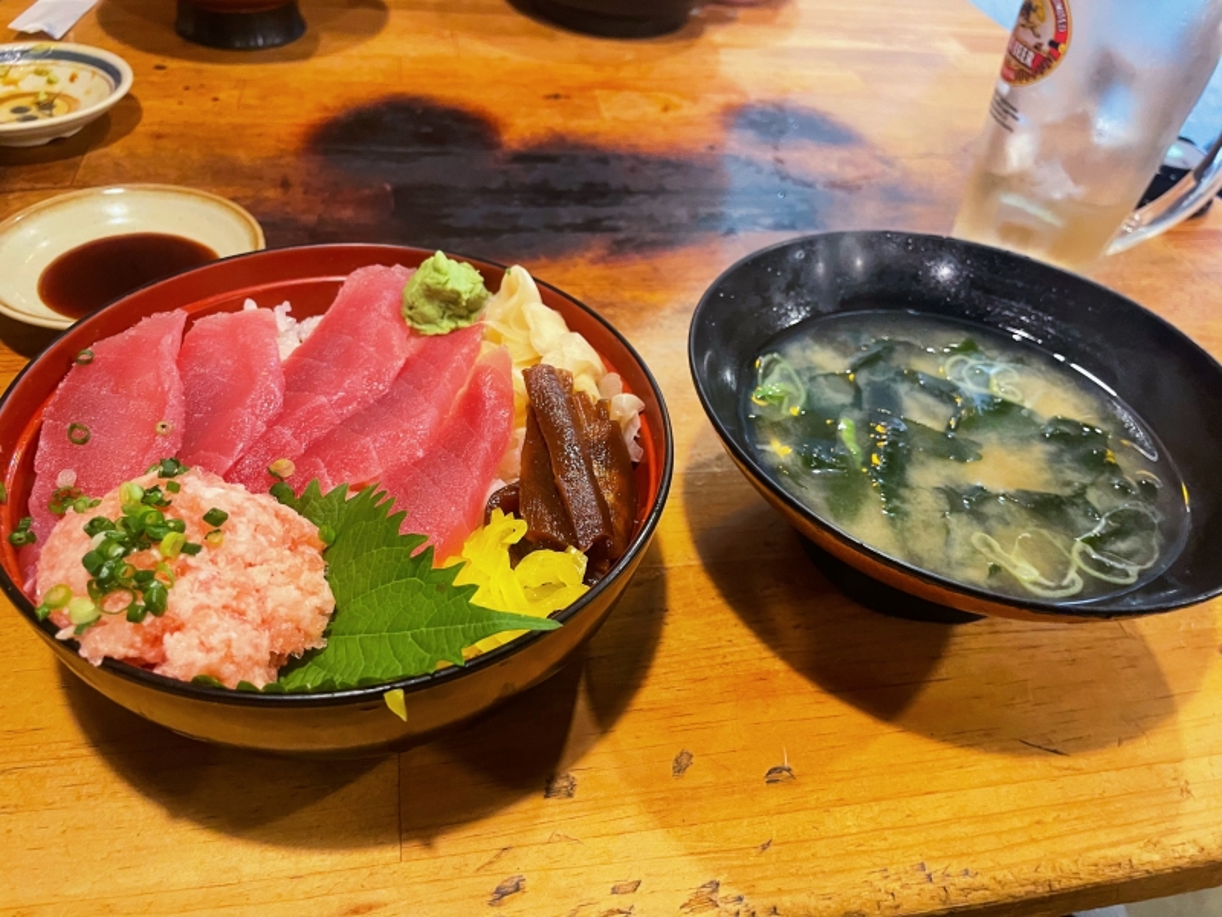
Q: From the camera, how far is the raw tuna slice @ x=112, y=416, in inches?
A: That's 11.8 in.
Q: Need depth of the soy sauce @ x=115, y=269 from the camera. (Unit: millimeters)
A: Approximately 406 mm.
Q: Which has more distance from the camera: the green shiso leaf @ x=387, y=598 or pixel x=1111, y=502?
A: Farther: pixel x=1111, y=502
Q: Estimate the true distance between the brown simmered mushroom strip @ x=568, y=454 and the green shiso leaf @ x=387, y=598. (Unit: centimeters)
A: I'd say 6.9 cm.
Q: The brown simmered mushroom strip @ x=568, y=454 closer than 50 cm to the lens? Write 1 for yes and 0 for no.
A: 1
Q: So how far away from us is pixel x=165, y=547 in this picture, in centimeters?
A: About 24.3 cm.
